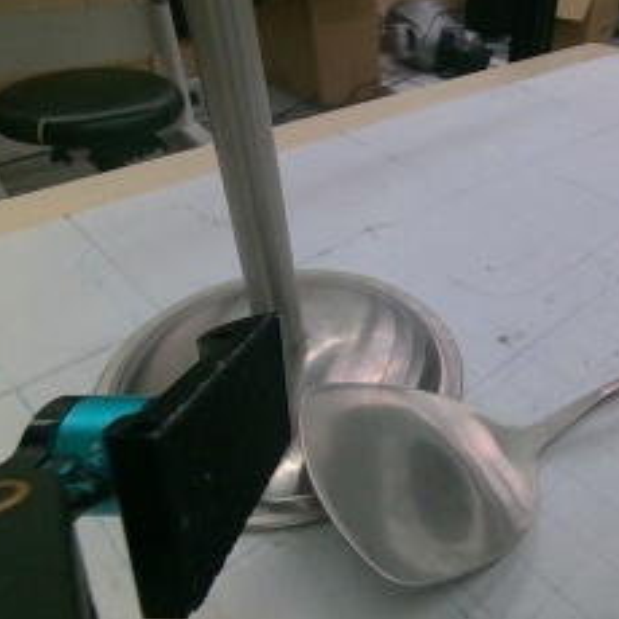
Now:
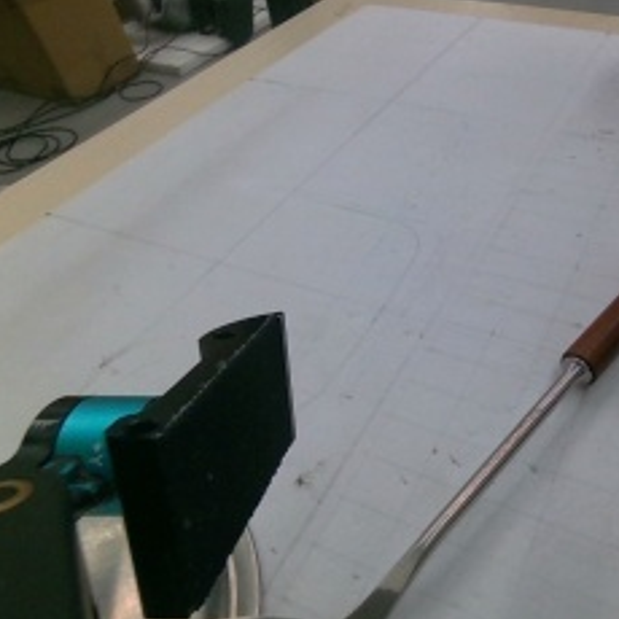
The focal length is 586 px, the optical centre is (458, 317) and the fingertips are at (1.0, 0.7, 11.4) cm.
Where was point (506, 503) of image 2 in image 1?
out of view
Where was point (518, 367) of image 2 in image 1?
out of view
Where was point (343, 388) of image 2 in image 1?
[547, 294]
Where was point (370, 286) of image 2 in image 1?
[582, 237]
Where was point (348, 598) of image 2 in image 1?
[525, 418]
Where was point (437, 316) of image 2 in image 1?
out of view
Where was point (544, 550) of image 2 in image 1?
out of view
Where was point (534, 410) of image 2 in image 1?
out of view
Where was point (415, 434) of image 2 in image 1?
[601, 338]
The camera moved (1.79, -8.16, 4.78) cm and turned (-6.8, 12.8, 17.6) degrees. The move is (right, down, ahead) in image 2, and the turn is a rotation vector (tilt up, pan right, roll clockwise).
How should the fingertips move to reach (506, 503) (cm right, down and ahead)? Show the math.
In image 1: out of view, so can't triangulate
Depth by eye ≈ 21.5 cm
Right of the camera = (x − centre x) × depth ÷ focal length = (506 − 458) × 21.5 ÷ 586 = 1.8 cm
Down from the camera = (y − centre y) × depth ÷ focal length = (503 − 317) × 21.5 ÷ 586 = 6.8 cm
From the fingertips = (right, down, depth) − fingertips = (1.8, 6.8, 21.5) − (1.0, 0.7, 11.4) = (0.8, 6.1, 10.1) cm
Between the fingers? no
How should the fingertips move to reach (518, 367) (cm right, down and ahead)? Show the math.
In image 1: out of view, so can't triangulate
Depth by eye ≈ 26.0 cm
Right of the camera = (x − centre x) × depth ÷ focal length = (518 − 458) × 26.0 ÷ 586 = 2.7 cm
Down from the camera = (y − centre y) × depth ÷ focal length = (367 − 317) × 26.0 ÷ 586 = 2.2 cm
From the fingertips = (right, down, depth) − fingertips = (2.7, 2.2, 26.0) − (1.0, 0.7, 11.4) = (1.7, 1.5, 14.6) cm
Between the fingers? no
